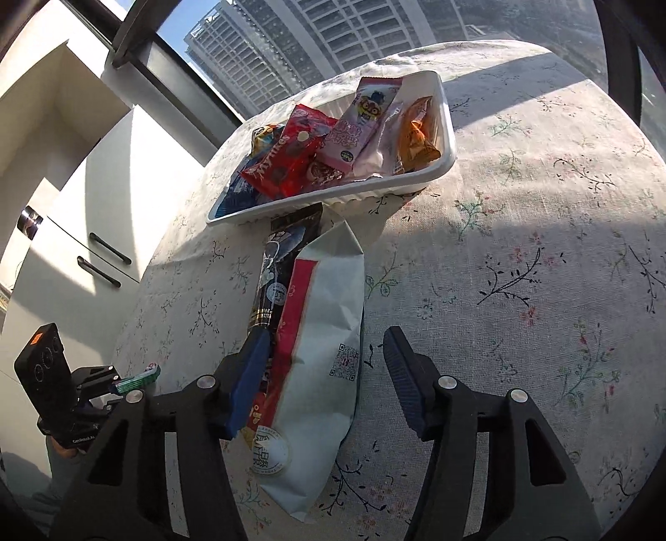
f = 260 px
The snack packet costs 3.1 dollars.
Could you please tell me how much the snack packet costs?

3.1 dollars

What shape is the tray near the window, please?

The tray is rectangular with rounded corners.

Now find how far the point at (329, 142) is from the white-and-red bag seen at (325, 291). Answer in mm. Tell me briefly.

152mm or so.

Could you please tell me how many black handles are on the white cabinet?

There are two black handles on the cabinet.

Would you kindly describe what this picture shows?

A gripper with two dark fingers is over a table with a floral cloth, where long snack packets lie in front of a white tray of colourful wrapped items, with tall buildings visible through the window behind.

How far does the camera sit from the white-and-red bag seen at (325, 291) (mm)? Tell me briefly.

Close to 129mm.

